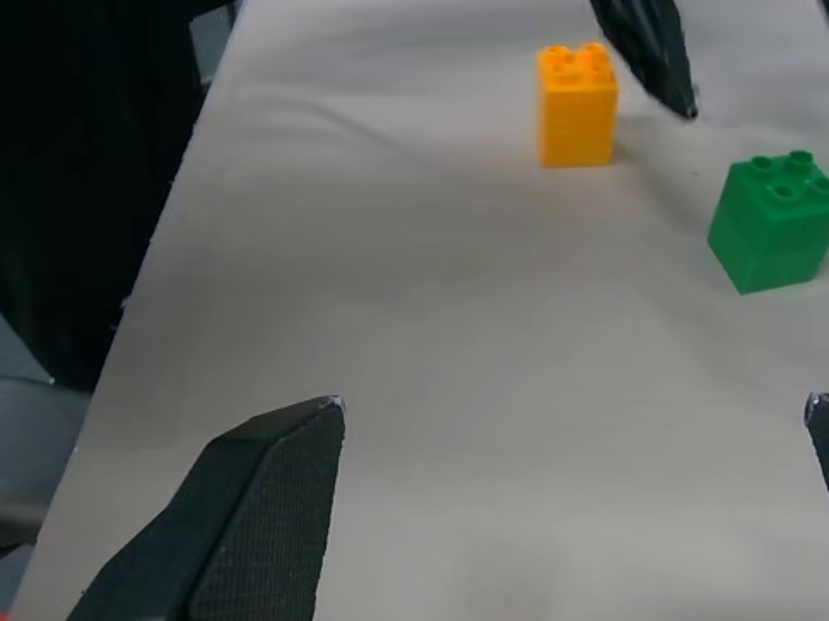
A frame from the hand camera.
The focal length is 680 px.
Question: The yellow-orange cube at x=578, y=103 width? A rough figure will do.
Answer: Looks like 32 millimetres.

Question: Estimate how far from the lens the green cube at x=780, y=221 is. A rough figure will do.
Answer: 221 millimetres or so.

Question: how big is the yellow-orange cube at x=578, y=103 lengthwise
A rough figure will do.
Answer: I'd guess 46 millimetres.

